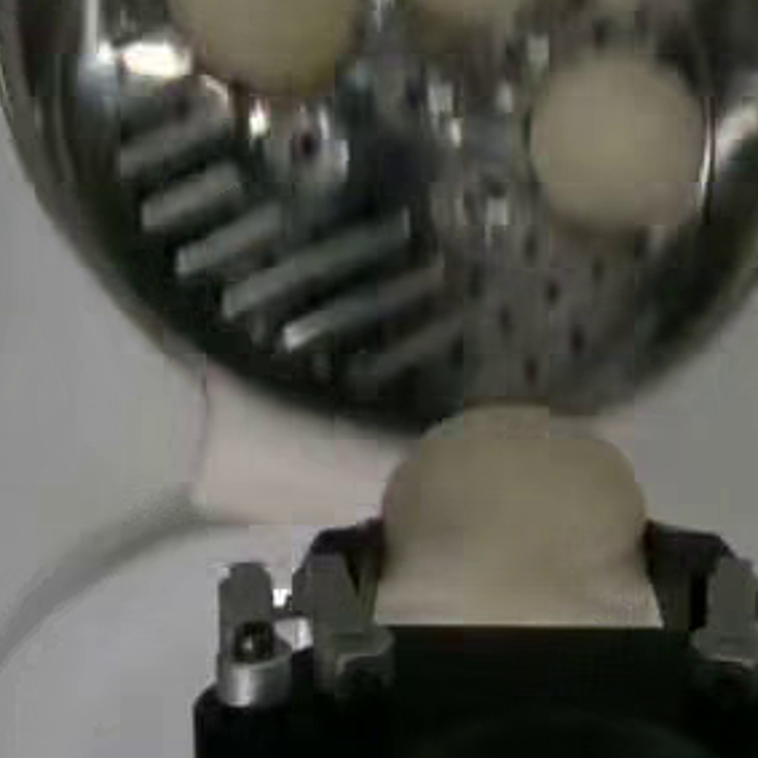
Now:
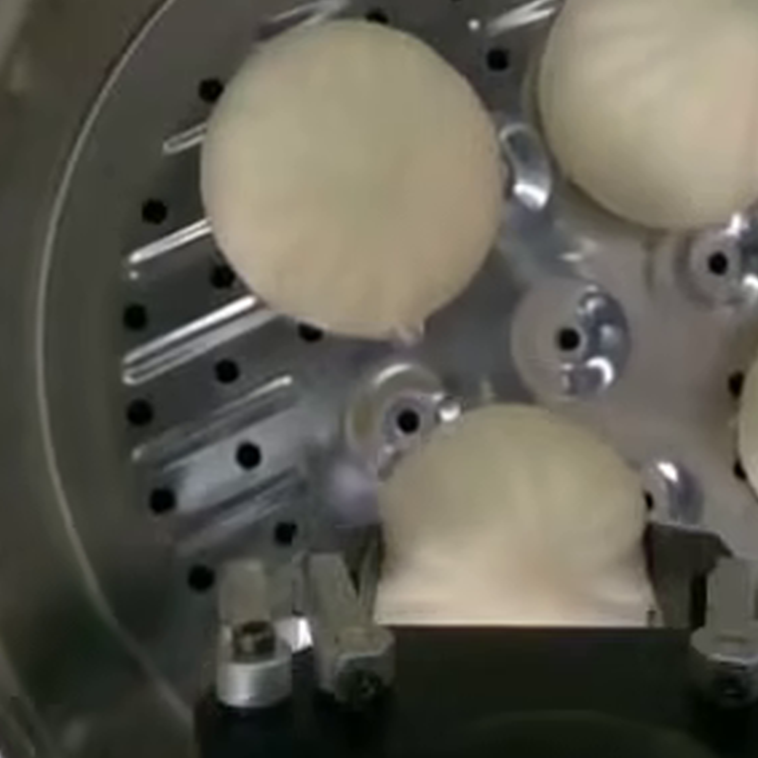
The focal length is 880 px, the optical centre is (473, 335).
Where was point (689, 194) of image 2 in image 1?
out of view
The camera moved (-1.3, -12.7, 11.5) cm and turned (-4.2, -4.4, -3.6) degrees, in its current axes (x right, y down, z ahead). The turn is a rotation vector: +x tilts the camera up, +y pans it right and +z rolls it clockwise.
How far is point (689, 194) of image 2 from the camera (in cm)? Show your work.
Same point in image 1: out of view, so can't triangulate
Estimated depth ≈ 22.7 cm
